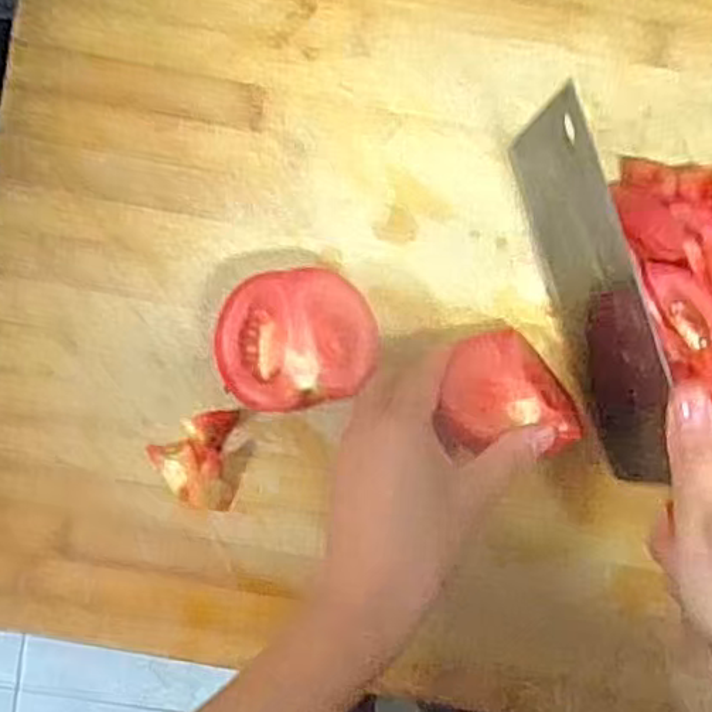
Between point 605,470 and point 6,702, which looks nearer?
point 605,470

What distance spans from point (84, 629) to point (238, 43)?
291 mm

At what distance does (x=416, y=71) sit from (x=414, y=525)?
0.22 meters

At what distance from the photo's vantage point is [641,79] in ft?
1.48

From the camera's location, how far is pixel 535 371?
16.33 inches

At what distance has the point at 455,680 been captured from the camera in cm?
43.0

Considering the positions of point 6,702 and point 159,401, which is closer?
point 159,401

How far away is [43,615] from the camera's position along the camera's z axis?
41.5 cm

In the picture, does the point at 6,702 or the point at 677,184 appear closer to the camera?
the point at 677,184

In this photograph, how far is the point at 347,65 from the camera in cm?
44.5

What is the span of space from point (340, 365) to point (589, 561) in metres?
0.16

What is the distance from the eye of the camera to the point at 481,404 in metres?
0.40

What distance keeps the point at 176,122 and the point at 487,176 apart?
0.15 metres

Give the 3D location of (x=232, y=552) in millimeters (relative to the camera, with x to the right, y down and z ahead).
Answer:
(-60, 97, 426)

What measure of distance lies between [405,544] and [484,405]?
0.271ft

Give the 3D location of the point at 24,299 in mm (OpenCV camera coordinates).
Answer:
(-158, -26, 426)

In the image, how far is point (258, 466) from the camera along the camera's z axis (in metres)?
0.43

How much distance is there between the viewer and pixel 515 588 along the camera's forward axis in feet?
1.42

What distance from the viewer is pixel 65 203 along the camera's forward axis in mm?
431

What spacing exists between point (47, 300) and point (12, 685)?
90.8cm

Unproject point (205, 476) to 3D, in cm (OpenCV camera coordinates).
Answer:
(-7.1, 5.8, 41.6)
